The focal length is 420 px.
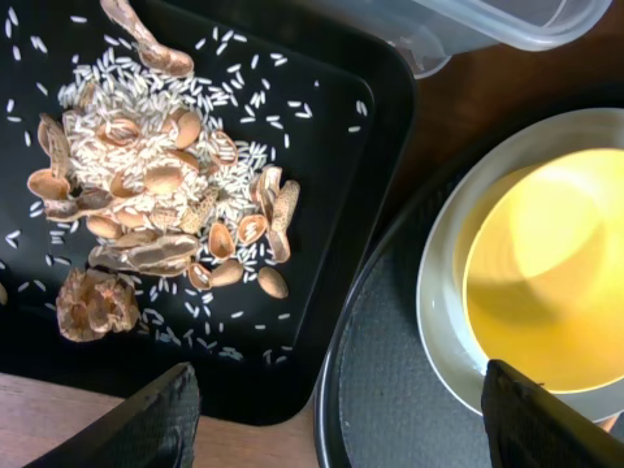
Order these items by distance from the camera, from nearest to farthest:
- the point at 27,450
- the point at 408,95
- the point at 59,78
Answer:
the point at 408,95 → the point at 59,78 → the point at 27,450

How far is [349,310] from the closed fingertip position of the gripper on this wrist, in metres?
0.136

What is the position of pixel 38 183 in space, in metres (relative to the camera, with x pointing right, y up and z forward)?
(-0.131, 0.024, 0.211)

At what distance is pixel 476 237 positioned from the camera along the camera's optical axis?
20.2 centimetres

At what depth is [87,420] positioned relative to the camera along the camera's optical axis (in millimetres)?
250

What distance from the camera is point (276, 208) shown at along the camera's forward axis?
21.4cm

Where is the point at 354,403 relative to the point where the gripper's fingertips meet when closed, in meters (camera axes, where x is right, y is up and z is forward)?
(0.019, -0.068, 0.158)

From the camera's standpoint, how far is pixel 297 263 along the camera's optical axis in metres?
0.230

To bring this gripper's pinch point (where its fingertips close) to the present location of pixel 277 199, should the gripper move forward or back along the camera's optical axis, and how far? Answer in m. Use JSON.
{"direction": "forward", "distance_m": 0.118}

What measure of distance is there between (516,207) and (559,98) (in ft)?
0.207

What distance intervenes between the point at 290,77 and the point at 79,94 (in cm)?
9.8

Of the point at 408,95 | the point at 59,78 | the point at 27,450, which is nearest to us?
the point at 408,95

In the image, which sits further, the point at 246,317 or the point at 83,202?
the point at 246,317

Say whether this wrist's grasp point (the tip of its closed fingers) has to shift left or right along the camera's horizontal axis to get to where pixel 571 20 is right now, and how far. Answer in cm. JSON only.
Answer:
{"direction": "right", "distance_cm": 6.6}

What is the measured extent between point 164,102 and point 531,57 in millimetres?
187

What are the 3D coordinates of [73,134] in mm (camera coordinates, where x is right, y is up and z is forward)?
(-109, 46, 201)

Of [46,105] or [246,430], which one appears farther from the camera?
[246,430]

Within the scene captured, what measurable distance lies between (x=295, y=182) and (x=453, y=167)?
0.079 meters

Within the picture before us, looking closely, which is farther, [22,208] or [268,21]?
[22,208]

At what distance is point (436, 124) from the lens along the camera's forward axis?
218mm

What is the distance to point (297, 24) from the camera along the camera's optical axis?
180 millimetres

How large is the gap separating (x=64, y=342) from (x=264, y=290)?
103 mm

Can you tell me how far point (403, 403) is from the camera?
0.255 meters

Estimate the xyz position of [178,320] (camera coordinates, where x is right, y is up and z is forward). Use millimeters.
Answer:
(-72, -47, 234)

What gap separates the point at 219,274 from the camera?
227 millimetres

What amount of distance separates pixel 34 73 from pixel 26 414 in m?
0.184

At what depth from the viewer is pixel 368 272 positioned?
8.75 inches
